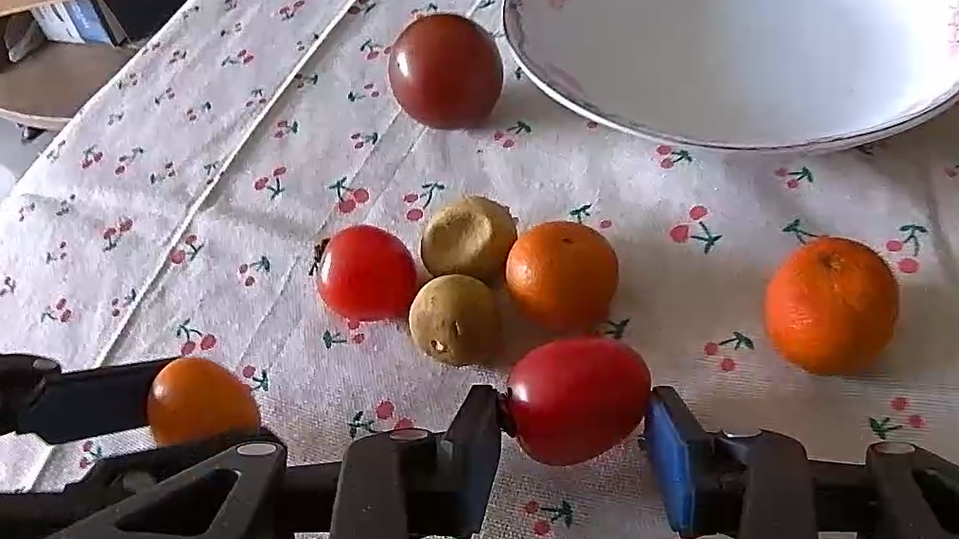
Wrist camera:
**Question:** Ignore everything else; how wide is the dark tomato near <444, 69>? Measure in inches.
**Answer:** The dark tomato near <444, 69>: about 1.6 inches.

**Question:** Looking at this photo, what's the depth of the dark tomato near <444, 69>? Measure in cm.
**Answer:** Looks like 23.4 centimetres.

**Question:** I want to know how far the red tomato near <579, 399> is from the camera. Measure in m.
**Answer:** The depth is 0.134 metres.

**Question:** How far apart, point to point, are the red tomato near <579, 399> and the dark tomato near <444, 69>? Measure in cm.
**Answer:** Around 14.1 centimetres.

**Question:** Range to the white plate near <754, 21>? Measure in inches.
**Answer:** It's 10.4 inches away.

